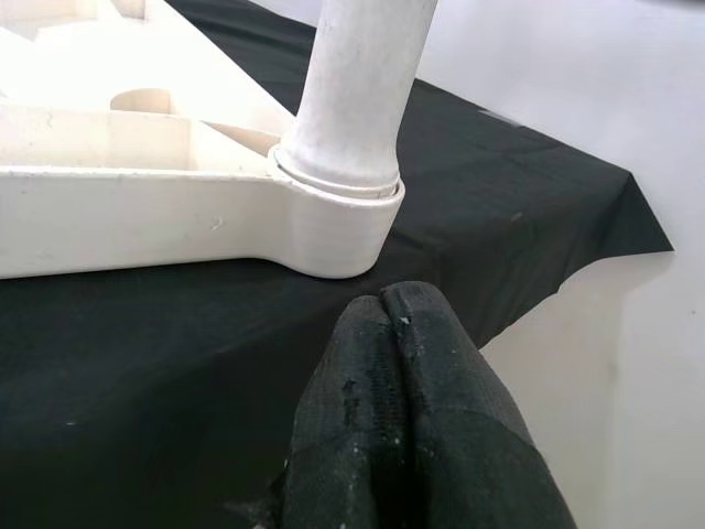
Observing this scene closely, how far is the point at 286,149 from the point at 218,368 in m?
0.089

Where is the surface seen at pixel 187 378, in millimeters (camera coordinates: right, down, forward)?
(-56, 39, 149)

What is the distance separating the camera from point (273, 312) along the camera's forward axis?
17.9 cm

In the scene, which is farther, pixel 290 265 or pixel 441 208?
pixel 441 208

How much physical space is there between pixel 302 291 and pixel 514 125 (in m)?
0.500

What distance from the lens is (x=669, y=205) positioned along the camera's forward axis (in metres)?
0.518

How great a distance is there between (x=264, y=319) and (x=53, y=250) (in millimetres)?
85

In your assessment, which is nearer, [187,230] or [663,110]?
[187,230]

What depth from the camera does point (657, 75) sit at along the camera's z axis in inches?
19.53

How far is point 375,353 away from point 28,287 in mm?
145

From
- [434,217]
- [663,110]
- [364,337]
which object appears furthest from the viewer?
[663,110]

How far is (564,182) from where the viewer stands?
0.433 metres

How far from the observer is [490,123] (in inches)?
21.98

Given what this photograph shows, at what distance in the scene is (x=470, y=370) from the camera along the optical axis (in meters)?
0.064

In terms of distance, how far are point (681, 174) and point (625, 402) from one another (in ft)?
1.016

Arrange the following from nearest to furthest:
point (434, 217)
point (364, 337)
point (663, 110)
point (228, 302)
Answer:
point (364, 337) < point (228, 302) < point (434, 217) < point (663, 110)

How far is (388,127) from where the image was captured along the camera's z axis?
0.178m

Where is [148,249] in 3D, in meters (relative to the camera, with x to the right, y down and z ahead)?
(-0.086, -0.005, 0.185)

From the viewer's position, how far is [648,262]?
0.545 m

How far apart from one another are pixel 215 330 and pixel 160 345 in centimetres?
2.0

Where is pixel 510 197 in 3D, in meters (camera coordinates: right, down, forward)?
(0.122, -0.051, 0.357)

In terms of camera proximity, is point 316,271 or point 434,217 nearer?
point 316,271

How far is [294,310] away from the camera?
0.603ft
